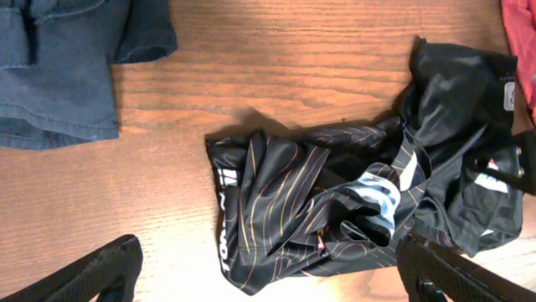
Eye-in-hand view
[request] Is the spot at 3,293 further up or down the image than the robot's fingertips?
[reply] Down.
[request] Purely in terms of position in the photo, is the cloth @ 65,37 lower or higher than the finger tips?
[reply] Higher.
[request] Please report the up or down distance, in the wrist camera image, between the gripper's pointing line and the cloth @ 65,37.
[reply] Up by 6.0 centimetres.
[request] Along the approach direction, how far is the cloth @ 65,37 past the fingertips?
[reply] Roughly 16.3 centimetres.
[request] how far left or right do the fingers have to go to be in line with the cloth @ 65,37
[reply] Left by 16.4 centimetres.
